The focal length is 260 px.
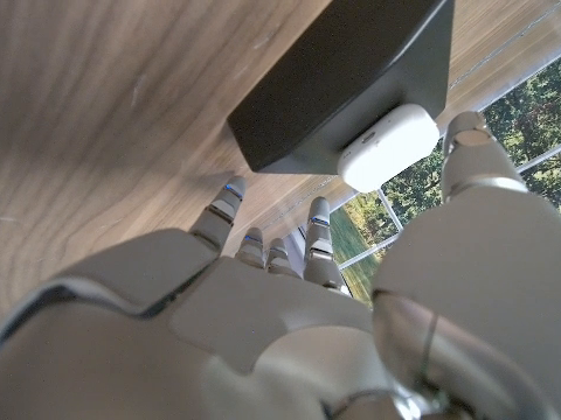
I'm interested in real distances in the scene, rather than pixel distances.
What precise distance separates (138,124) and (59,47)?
0.04m

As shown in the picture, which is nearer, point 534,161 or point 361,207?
point 534,161

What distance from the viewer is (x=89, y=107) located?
0.10 m

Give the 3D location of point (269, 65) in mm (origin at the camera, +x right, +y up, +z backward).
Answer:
(-4, 59, -119)

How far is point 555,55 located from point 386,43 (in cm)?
55.4

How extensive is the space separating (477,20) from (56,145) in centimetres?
25.5

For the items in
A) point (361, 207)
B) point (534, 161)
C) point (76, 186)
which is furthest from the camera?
point (361, 207)

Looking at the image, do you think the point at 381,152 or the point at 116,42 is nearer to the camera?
the point at 116,42

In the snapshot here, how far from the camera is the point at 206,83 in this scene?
0.11m

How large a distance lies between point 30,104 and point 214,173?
0.333 ft

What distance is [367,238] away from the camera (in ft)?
2.01

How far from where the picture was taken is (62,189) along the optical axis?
0.425 ft

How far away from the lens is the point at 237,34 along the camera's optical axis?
98 millimetres

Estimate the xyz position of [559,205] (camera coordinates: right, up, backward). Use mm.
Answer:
(515, 8, -414)

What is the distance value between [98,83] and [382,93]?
0.346ft

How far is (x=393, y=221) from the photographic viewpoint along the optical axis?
1.888ft

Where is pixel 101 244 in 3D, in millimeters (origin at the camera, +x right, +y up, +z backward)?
(-122, -23, -199)

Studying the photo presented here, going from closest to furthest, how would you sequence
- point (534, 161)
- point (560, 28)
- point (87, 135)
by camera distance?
1. point (87, 135)
2. point (560, 28)
3. point (534, 161)

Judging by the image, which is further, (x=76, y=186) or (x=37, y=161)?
(x=76, y=186)

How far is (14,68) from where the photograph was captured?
0.08 metres

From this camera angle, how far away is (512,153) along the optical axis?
0.44m

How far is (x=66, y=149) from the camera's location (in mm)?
110

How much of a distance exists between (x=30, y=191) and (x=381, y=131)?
0.522 feet
